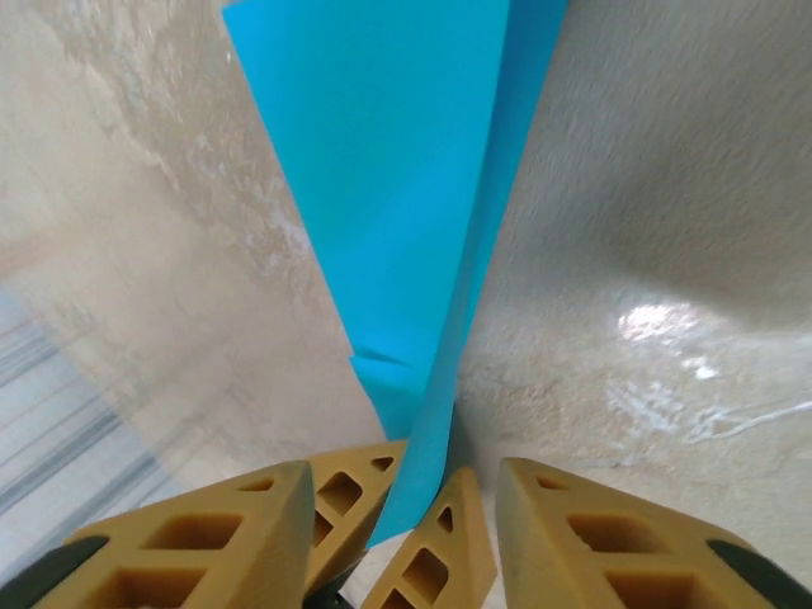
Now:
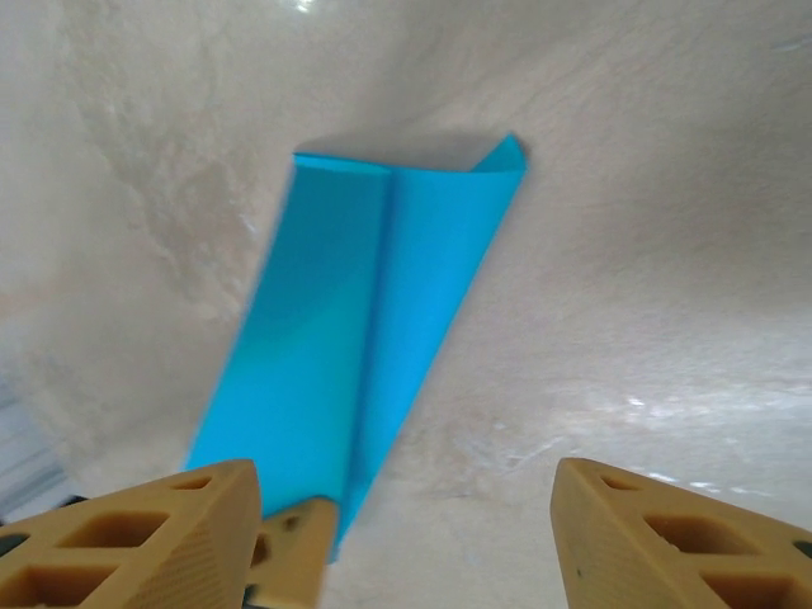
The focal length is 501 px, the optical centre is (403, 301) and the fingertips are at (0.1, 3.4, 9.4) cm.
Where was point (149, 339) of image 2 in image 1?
[166, 279]
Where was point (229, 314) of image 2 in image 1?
[251, 235]
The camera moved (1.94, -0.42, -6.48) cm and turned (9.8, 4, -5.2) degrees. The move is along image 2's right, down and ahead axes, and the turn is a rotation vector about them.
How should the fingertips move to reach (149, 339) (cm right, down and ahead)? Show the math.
In image 1: (166, 279)
Lens distortion: small
Without the rotation = (166, 279) rotated by (-9.8, -4, 5.2) degrees = (120, 342)
Parallax in x = 120 - 149 = -29 px
Pixels from centre = 120 - 403 = -283 px
Depth = (focal length * move right - pixels from centre * move ahead) / parallax = (501 * 1.94 - (-283) * (-6.48)) / (-29) = (971.94 - 1833.84) / (-29) = -861.9 / (-29) = 29.7 cm
Right of the camera = (x - centre x) * depth / focal length = (149 - 403) * 29.7 / 501 = -15.1 cm
Down from the camera = (y - centre y) * depth / focal length = (339 - 301) * 29.7 / 501 = 2.3 cm
From the fingertips = (right, down, depth) - fingertips = (-15.1, 2.3, 29.7) - (0.1, 3.4, 9.4) = (-15.2, -1.1, 20.3) cm
Between the fingers? no
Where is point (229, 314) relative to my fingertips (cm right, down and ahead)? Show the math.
In image 1: (251, 235)
Lens distortion: small, but the point shifts too little to triangulate reliably
Estimated depth ~ 23.3 cm
Right of the camera = (x - centre x) * depth / focal length = (229 - 403) * 23.3 / 501 = -8.1 cm
Down from the camera = (y - centre y) * depth / focal length = (314 - 301) * 23.3 / 501 = 0.6 cm
From the fingertips = (right, down, depth) - fingertips = (-8.1, 0.6, 23.3) - (0.1, 3.4, 9.4) = (-8.2, -2.8, 13.9) cm
Between the fingers? no
